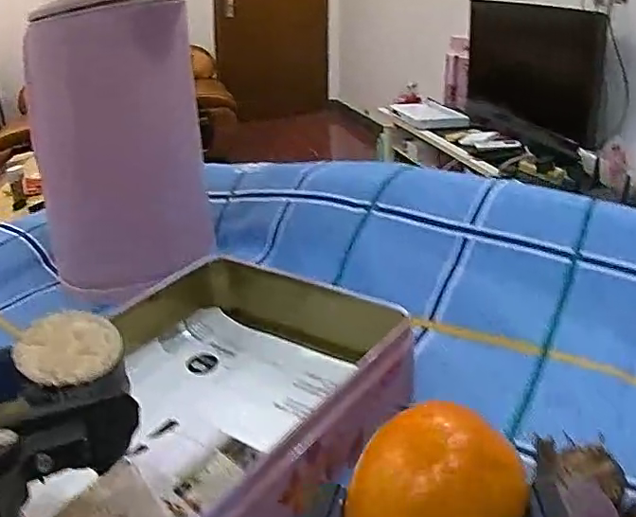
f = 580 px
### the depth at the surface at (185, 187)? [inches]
16.9 inches

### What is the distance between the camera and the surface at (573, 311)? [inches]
13.3 inches

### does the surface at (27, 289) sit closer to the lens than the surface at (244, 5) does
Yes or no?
yes

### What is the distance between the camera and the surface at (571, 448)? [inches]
9.1 inches

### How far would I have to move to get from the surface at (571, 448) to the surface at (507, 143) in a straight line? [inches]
72.3 inches

